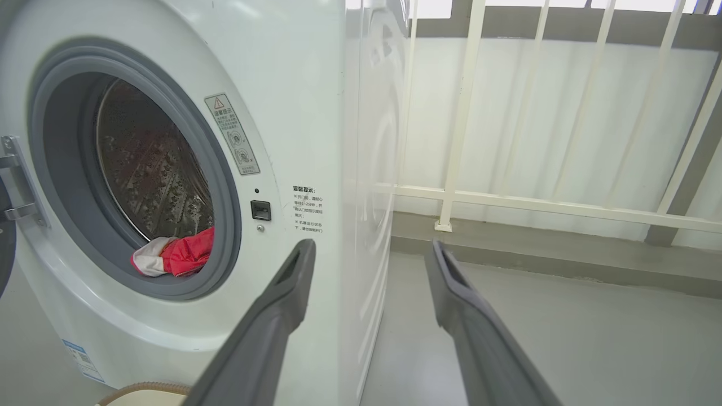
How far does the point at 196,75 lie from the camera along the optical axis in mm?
257

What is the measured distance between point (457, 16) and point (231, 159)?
93.2cm

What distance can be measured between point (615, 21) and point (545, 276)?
85.5 centimetres

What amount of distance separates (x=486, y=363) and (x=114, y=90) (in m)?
0.550

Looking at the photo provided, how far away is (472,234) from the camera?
3.701ft

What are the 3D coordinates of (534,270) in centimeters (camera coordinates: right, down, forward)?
(65.7, 25.7, 101.7)

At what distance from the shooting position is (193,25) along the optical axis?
0.225 meters

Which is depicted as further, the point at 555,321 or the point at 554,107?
the point at 554,107

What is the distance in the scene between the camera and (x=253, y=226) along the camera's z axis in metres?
0.306

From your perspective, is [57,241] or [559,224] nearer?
[57,241]

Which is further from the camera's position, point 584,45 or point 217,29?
point 584,45

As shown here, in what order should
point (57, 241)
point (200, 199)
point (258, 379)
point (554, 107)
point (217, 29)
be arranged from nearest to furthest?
point (258, 379), point (217, 29), point (57, 241), point (200, 199), point (554, 107)

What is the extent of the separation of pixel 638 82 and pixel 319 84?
116.8cm

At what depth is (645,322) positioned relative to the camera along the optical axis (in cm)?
74.8

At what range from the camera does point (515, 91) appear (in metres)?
0.938

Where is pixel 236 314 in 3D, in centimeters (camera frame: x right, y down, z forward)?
(-16.3, 15.1, 36.4)

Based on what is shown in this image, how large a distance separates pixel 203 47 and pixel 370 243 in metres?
0.309

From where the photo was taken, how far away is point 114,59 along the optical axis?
272 mm

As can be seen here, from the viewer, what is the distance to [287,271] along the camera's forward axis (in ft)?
0.286

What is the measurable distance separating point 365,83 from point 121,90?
40.0 cm

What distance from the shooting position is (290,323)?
0.254ft

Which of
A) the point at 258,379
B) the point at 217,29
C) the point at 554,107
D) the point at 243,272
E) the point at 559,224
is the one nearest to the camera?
the point at 258,379

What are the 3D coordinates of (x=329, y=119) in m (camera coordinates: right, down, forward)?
(-0.024, -0.068, 0.226)
